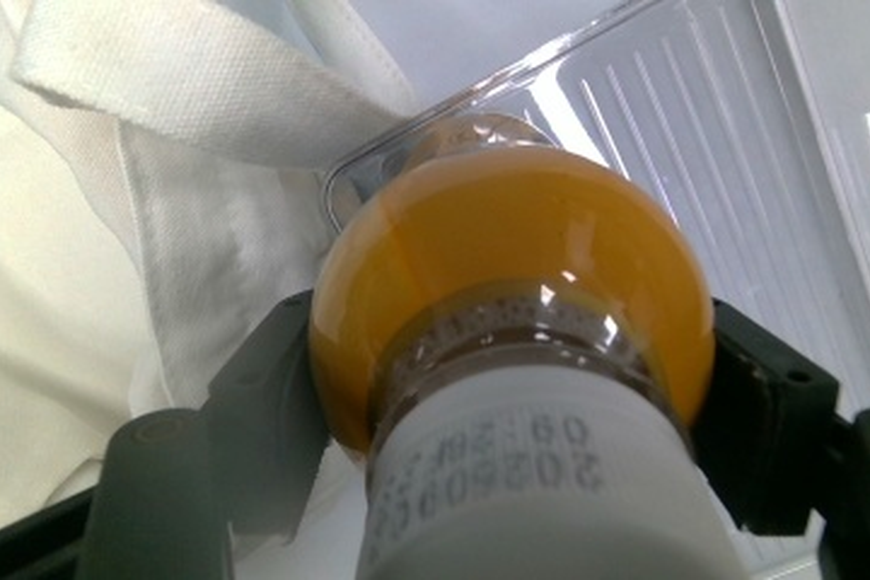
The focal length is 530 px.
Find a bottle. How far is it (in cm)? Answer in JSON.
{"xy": [511, 315], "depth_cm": 6.6}
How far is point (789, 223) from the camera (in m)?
0.20
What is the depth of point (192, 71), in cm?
8.7
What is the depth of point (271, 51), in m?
0.09
